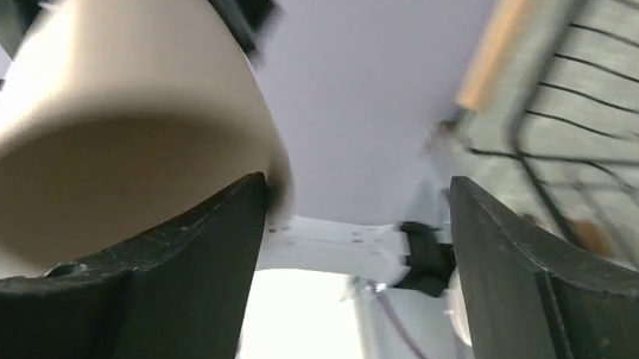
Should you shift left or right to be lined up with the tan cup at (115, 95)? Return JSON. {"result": "left"}
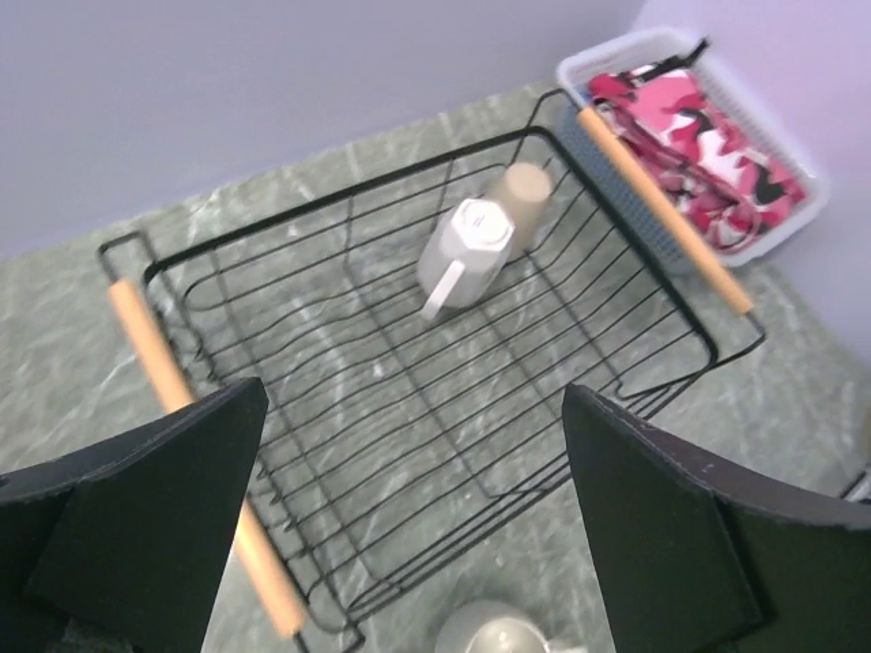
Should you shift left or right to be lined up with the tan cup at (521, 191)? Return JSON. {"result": "right"}
